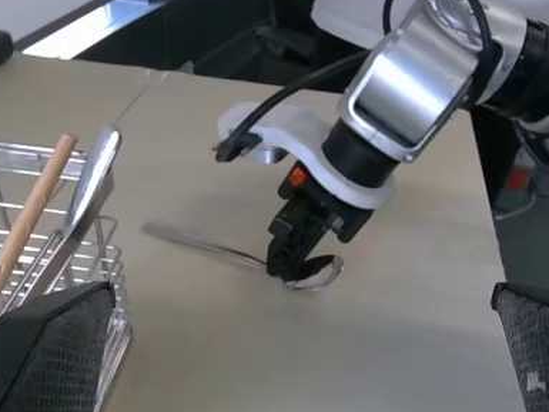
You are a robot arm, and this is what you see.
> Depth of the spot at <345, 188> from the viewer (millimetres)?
342 millimetres
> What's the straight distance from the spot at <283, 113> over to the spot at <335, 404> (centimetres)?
18.2 centimetres
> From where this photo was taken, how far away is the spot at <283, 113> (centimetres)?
36.3 centimetres
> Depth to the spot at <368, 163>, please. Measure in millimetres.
339 millimetres
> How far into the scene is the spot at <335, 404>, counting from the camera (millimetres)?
331 millimetres
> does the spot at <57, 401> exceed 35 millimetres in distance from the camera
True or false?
True
